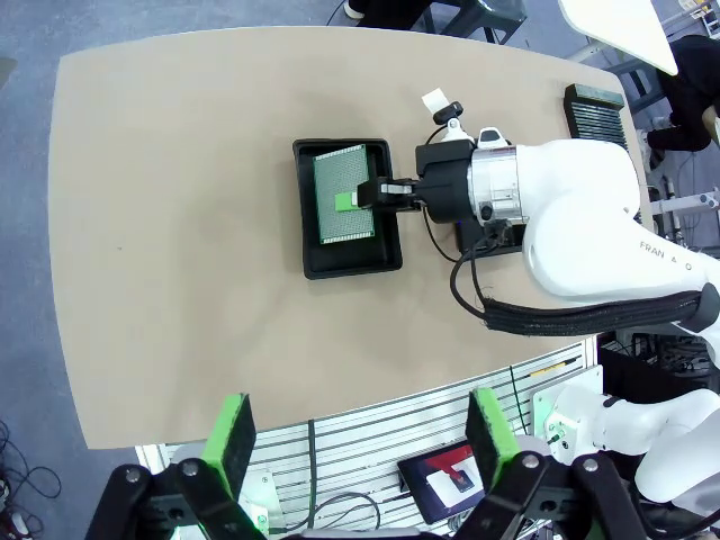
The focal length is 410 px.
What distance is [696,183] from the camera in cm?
244.4

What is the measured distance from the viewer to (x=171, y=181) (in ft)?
1.641

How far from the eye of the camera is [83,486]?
113.7 cm

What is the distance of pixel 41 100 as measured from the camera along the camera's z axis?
1.093 m

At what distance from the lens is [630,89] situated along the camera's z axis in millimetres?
2110

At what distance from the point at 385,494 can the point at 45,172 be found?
1.481 meters

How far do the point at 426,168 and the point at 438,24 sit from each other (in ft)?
5.321

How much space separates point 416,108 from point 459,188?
26.4cm

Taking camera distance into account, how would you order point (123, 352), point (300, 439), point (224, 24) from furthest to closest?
1. point (224, 24)
2. point (300, 439)
3. point (123, 352)

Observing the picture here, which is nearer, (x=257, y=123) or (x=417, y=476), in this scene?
(x=257, y=123)

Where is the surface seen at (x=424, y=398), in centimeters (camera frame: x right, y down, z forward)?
(12.4, 23.8, 75.2)

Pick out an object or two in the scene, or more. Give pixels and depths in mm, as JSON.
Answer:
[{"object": "BCB", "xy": [343, 174], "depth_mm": 508}]

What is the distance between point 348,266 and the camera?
57.3cm

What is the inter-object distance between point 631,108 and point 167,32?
2590 millimetres

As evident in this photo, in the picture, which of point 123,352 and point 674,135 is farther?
point 674,135

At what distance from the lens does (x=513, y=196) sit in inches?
15.33

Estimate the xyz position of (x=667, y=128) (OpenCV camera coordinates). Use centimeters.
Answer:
(180.3, -86.0, 177.8)

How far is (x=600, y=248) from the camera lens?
31.2 cm
